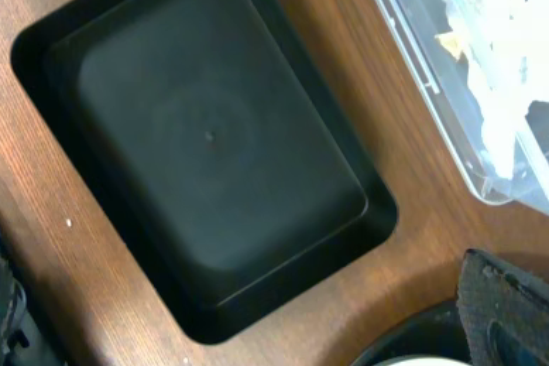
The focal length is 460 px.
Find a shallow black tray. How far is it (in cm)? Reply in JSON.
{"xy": [171, 79], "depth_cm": 36.3}
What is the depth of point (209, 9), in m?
0.362
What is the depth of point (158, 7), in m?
0.359
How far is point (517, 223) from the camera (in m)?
0.394
